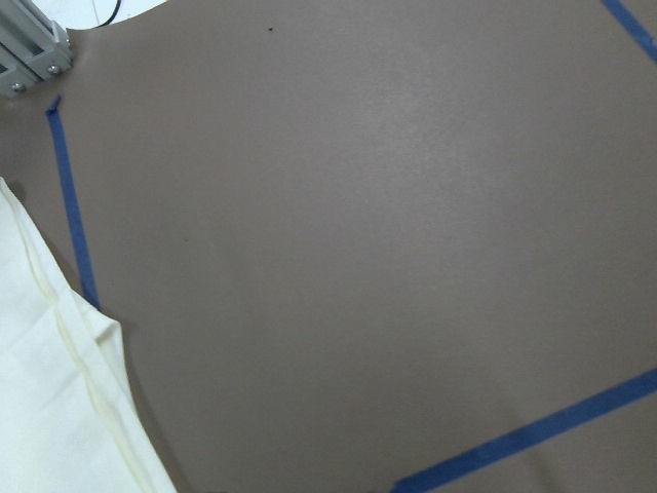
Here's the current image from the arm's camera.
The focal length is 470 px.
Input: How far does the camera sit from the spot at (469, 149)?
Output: 30.0 cm.
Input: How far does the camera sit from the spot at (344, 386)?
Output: 26.7 cm.
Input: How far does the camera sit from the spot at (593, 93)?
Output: 29.6 cm.
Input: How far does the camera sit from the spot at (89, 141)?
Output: 36.3 cm.
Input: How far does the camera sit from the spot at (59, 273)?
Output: 32.8 cm.
